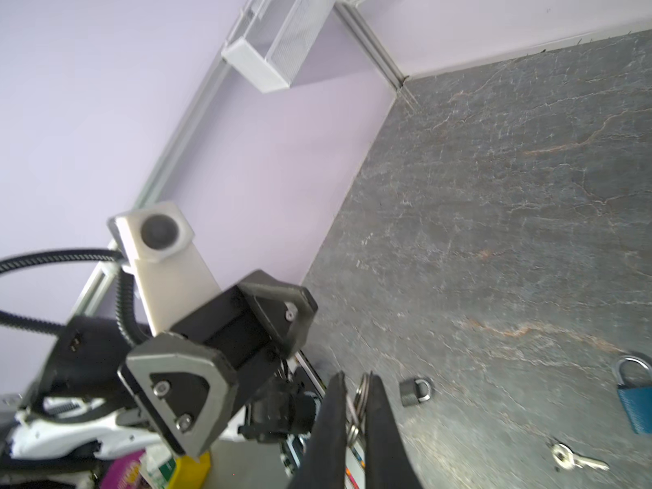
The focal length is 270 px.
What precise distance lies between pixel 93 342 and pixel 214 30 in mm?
572

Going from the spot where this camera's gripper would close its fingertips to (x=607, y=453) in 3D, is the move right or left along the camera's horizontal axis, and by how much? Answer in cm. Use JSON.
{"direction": "right", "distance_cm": 26.6}

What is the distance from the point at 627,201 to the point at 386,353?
0.387 meters

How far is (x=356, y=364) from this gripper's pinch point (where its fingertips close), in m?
0.455

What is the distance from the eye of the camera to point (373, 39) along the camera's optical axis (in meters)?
0.704

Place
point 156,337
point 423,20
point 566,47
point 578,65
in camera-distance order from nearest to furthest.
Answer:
point 156,337, point 578,65, point 566,47, point 423,20

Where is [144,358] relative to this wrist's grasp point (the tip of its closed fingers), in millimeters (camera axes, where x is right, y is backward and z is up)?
(-100, -57, -7)

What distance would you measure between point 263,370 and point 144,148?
1.767ft

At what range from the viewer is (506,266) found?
373mm

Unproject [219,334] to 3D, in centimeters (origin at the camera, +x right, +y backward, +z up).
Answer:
(-7.1, -19.9, -5.8)

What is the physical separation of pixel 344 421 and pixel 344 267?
22.49 inches

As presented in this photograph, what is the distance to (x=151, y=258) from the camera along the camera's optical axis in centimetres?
18.9

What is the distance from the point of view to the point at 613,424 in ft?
0.816

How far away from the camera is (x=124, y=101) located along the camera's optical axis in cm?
53.2

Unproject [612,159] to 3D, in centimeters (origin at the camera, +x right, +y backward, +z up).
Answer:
(37.3, -31.6, 10.3)

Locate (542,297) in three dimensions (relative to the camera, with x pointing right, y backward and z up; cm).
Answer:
(27.9, -32.7, -6.4)

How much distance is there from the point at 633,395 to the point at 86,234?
821 mm

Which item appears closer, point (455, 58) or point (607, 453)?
point (607, 453)

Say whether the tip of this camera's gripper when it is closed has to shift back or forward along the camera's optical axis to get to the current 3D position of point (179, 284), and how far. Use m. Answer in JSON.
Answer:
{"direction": "forward", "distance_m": 0.104}

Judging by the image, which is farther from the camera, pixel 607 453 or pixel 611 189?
pixel 611 189

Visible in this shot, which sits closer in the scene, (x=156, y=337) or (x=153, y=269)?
(x=156, y=337)

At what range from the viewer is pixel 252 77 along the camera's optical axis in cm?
56.8

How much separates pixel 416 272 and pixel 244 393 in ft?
1.213

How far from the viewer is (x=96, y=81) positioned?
0.509 m

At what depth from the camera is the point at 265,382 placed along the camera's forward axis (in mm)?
202

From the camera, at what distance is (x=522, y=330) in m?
0.332

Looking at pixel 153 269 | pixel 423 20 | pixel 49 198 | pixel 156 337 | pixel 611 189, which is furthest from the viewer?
pixel 423 20
